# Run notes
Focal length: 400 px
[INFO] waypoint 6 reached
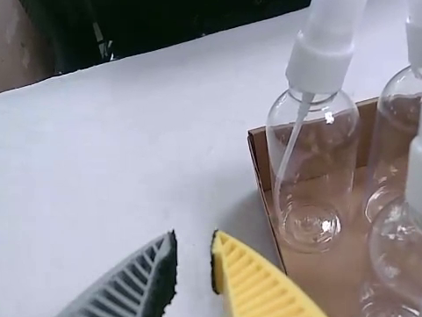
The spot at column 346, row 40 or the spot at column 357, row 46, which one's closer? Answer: spot at column 346, row 40
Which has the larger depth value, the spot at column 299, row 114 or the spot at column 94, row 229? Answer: spot at column 94, row 229
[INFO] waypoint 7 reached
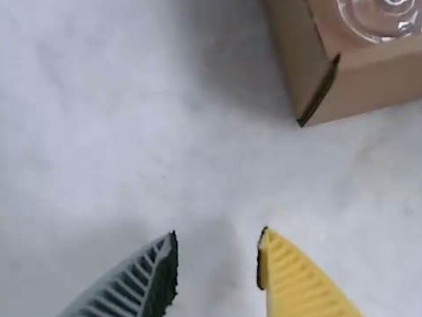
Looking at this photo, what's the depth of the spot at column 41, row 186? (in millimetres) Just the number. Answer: 176
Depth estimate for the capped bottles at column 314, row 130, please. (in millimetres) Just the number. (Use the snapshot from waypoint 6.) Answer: 158
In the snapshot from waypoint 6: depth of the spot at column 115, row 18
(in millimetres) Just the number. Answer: 555
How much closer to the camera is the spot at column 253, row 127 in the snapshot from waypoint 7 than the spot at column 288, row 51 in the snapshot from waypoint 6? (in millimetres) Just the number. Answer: 191
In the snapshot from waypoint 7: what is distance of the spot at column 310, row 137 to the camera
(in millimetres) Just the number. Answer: 173
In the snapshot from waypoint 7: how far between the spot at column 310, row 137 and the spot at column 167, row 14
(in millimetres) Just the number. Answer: 88
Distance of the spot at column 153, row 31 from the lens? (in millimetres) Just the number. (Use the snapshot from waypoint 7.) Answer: 187
